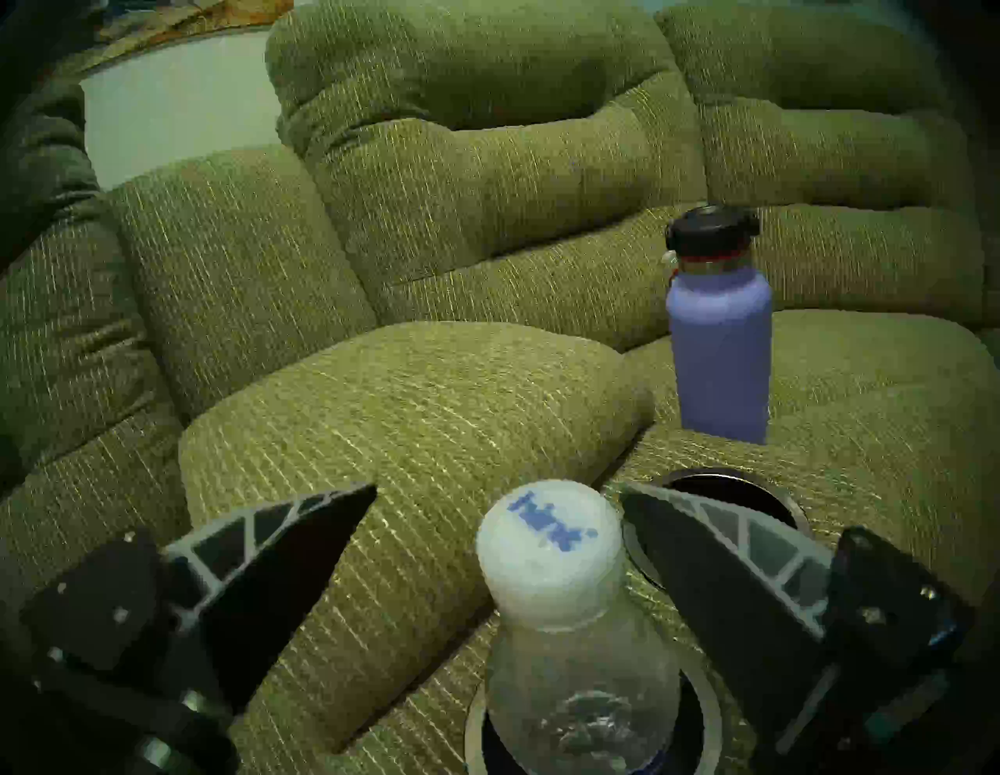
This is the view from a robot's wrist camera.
| deeper of the bottle @ x=716, y=297 and the white cap | The bottle |
| Euclidean the black loop lid @ x=709, y=230–the bottle @ x=716, y=297 | 4.3 centimetres |
| physical length of the black loop lid | 5.8 centimetres |
| the white cap est. width | 3.2 centimetres |
